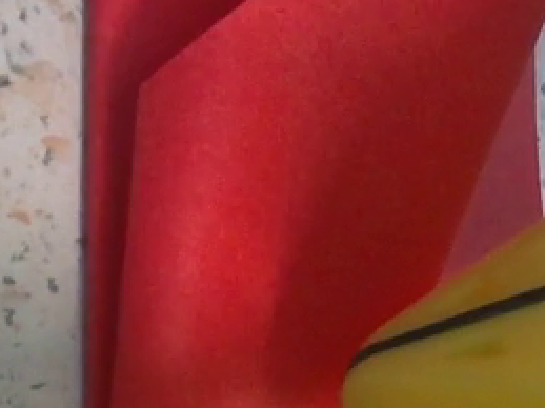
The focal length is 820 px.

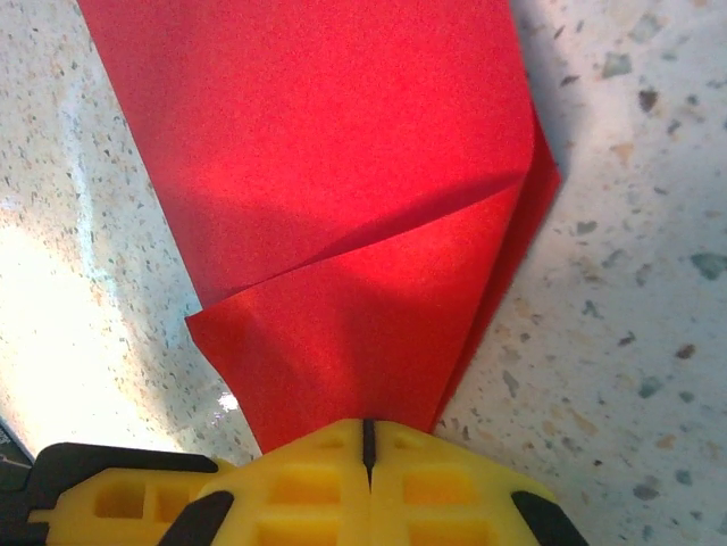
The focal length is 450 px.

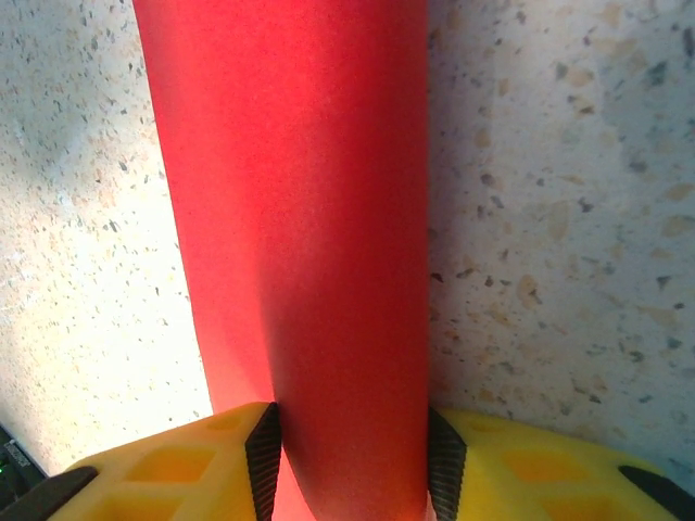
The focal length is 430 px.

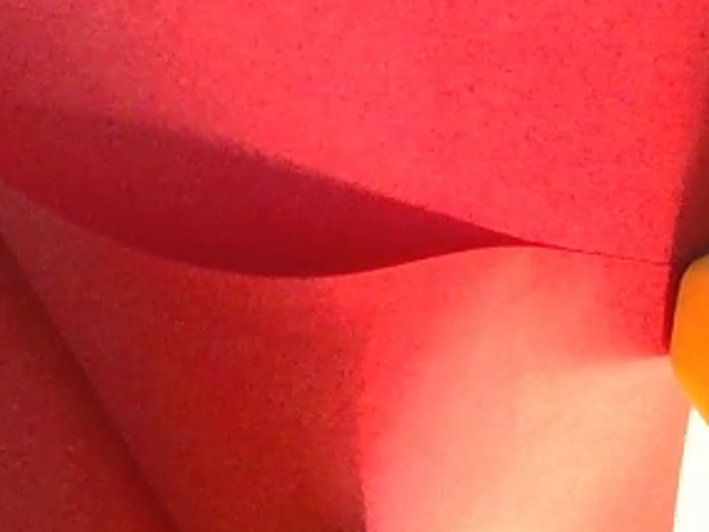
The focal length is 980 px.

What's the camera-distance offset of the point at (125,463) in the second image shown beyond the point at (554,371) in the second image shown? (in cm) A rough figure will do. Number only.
4
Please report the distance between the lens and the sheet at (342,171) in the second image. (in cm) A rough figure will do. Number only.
8
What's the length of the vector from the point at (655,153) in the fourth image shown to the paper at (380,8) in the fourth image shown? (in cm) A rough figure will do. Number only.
4
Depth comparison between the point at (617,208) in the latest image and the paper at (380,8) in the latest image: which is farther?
point at (617,208) in the latest image
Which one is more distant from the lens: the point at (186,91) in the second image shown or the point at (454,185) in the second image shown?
point at (186,91) in the second image shown
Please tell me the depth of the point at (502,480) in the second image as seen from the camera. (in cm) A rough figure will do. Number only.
6
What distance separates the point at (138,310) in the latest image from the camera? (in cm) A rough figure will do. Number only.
7
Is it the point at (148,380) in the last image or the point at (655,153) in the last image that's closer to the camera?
point at (148,380) in the last image
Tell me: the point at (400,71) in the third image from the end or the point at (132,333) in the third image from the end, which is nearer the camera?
point at (400,71) in the third image from the end
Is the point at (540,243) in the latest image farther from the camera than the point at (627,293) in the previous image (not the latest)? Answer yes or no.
Yes.
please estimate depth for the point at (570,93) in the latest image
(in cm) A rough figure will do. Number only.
9
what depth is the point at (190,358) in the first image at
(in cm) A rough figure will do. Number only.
8
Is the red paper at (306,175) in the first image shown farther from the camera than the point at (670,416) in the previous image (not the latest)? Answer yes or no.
Yes.
